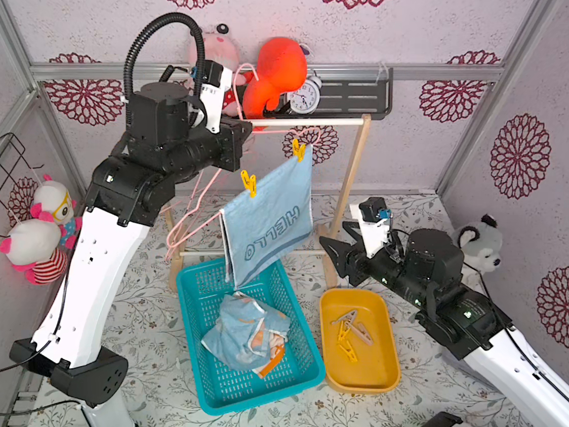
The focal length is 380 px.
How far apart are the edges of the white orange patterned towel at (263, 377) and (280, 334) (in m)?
0.107
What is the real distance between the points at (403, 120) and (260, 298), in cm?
65.3
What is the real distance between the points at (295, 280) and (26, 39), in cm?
89.4
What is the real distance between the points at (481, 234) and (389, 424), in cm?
46.8
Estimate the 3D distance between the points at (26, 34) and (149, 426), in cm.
93.7
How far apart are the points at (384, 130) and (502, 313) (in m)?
0.742
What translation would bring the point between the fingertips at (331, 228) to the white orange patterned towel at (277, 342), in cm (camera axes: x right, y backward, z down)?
-8.1, -20.8, 26.9
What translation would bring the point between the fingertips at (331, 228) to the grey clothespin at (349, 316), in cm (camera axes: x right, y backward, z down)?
10.5, -26.5, 22.0
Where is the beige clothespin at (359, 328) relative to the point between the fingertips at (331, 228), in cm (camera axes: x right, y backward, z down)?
12.0, -23.7, 24.5
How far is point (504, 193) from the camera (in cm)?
99.5
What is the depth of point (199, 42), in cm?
45.7
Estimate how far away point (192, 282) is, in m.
0.960
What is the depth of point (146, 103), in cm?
41.6
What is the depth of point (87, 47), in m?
0.912
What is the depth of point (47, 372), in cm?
49.5
